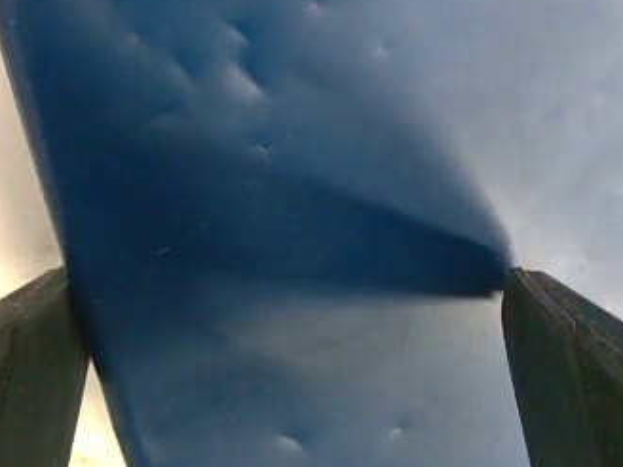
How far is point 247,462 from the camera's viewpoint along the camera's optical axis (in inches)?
6.18

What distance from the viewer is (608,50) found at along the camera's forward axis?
13.6 centimetres

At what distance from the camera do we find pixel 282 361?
0.15 m

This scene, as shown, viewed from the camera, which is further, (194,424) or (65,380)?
(194,424)

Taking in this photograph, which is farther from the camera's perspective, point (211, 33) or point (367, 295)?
point (367, 295)

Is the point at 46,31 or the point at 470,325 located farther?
the point at 470,325

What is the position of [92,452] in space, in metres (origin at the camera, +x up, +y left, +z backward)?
(-0.064, 0.064, -0.223)

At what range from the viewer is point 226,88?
12.4 centimetres

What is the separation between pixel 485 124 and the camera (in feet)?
0.45

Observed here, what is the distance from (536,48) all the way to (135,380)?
0.318 feet

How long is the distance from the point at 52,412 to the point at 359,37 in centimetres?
8.1

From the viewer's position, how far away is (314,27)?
0.402 feet

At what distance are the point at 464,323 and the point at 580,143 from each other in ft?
0.14

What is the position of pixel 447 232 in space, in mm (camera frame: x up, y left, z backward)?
(0, -27, -146)

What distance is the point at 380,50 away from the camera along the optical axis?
127 mm

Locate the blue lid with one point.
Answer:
(485, 52)

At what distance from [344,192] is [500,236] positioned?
0.113ft

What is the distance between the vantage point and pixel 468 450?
0.553 ft
